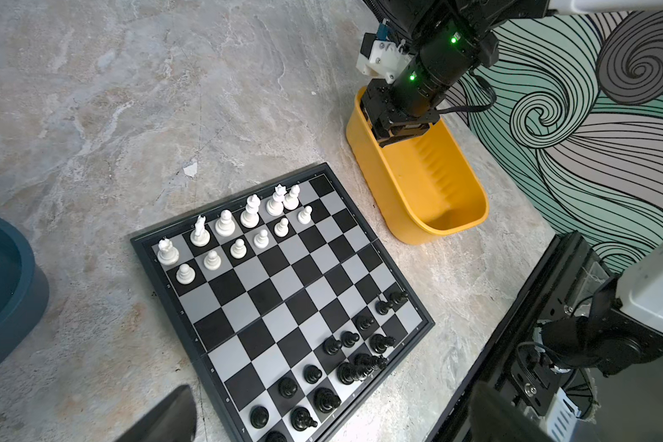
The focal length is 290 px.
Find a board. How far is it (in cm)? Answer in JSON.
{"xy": [255, 316], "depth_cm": 28.5}
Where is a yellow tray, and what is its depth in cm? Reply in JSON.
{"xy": [427, 189], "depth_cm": 49.0}
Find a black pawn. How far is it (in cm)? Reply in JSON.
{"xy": [311, 370], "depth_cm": 28.0}
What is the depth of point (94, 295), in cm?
26.2
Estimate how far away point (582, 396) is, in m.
0.43
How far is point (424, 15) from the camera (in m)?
0.31
